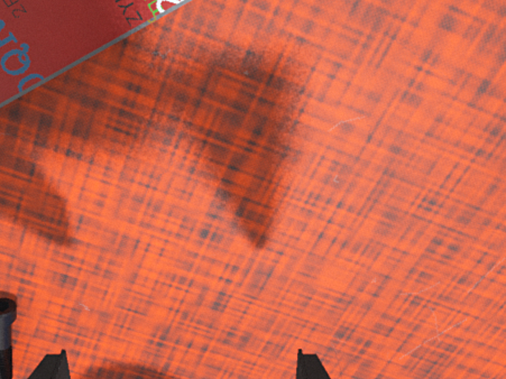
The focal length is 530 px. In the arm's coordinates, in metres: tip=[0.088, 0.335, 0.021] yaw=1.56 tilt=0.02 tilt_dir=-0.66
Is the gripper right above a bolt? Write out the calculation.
Bolt: pixel (2, 336)
Going straight down, the gripper lands at: (193, 263)
Offset right in the image ≈ -0.065 m
Offset up in the image ≈ -0.025 m
Image right, in the arm's axes = (cos(yaw), sin(yaw)) = (cos(1.56), sin(1.56)) = (0.011, 1.000)
Image up, in the arm's axes = (-sin(yaw), cos(yaw)) = (-1.000, 0.011)
Move = offset right × image right + offset up × image up = -0.065 × (0.011, 1.000) + (-0.025) × (-1.000, 0.011) = (0.024, -0.065) m
New position = tip + move = (0.088, 0.335) + (0.024, -0.065) = (0.112, 0.270) m
Length of the move = √(0.024² + (-0.065)²) = 0.069 m
Lined up (within 0.02 m)? 0.069 ≥ 0.02, so no
